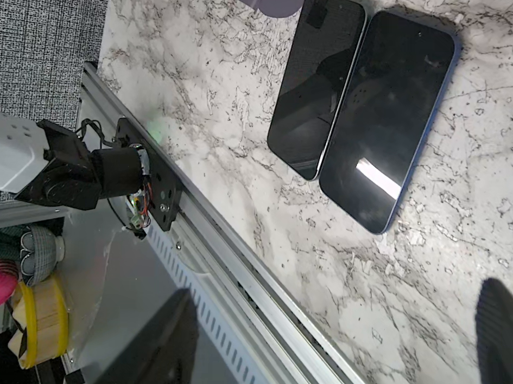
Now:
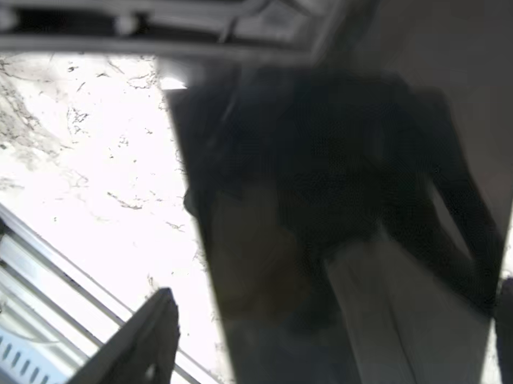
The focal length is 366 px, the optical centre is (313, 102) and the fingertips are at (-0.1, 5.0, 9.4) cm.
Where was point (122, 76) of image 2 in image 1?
[231, 57]
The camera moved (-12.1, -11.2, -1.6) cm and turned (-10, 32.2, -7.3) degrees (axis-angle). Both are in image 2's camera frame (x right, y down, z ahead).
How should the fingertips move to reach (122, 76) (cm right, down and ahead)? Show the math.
Match in image 1: (231, 57)
Lens distortion: small
With the camera's turn undone = (231, 57) rotated by (10, -32.2, 7.3) degrees = (-48, -74)
Shift in x = -48 - 122 = -170 px
Pixels from centre = -48 - 313 = -361 px
Depth = (focal length * move right - pixels from centre * move ahead) / shift = (366 * (-12.1) - (-361) * (-1.6)) / (-170) = (-4428.6 - 577.6) / (-170) = -5006.2 / (-170) = 29.4 cm
Right of the camera = (x - centre x) * depth / focal length = (122 - 313) * 29.4 / 366 = -15.3 cm
Down from the camera = (y - centre y) * depth / focal length = (76 - 102) * 29.4 / 366 = -2.1 cm
Offset = (right, down, depth) - fingertips = (-15.3, -2.1, 29.4) - (-0.1, 5.0, 9.4) = (-15.2, -7.1, 20.0) cm
Between the fingers? no
